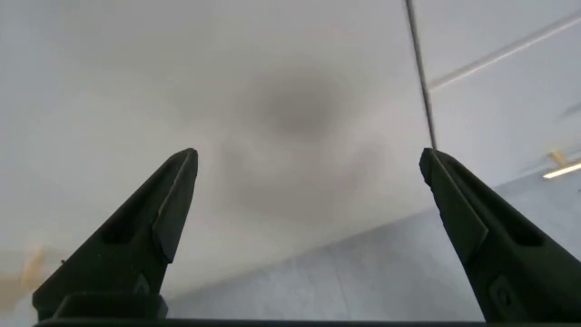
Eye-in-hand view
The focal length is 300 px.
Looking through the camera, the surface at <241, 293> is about 0.849 meters away.
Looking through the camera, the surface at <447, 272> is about 0.622 meters away.
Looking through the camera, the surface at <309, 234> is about 0.483 meters away.
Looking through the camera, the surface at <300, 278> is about 0.779 meters away.
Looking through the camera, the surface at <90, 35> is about 0.121 meters away.
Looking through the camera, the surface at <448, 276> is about 0.619 meters away.
